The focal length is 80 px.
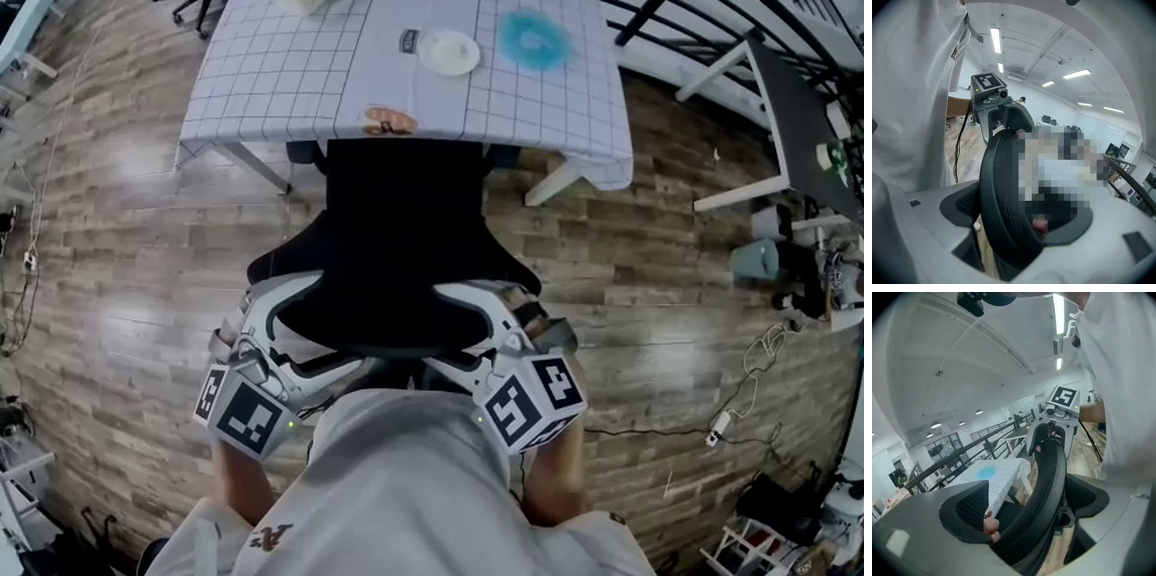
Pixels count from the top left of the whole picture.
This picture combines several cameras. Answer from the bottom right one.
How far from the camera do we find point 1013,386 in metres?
5.75

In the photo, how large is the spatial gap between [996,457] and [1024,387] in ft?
17.48

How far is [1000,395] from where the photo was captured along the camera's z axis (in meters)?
6.16

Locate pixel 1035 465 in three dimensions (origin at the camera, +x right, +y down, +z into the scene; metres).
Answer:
(0.546, 0.825, 2.069)

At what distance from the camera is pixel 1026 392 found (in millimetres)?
5653

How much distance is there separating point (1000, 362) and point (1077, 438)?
456.1cm

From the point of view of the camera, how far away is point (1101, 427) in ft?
6.88

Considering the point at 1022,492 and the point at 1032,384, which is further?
the point at 1032,384

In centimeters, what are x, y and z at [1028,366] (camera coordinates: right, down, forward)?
(71.3, -375.5, 388.7)

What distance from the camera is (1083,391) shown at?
13.102 ft

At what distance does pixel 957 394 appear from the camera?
423.7 cm

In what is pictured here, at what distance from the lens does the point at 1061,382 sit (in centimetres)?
447.7

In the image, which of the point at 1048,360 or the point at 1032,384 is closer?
the point at 1048,360

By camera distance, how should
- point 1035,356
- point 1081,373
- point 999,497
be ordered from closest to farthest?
point 999,497 < point 1035,356 < point 1081,373

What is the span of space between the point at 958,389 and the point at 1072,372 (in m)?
6.88

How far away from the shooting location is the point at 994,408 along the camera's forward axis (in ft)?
21.45

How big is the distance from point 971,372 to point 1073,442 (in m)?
5.01
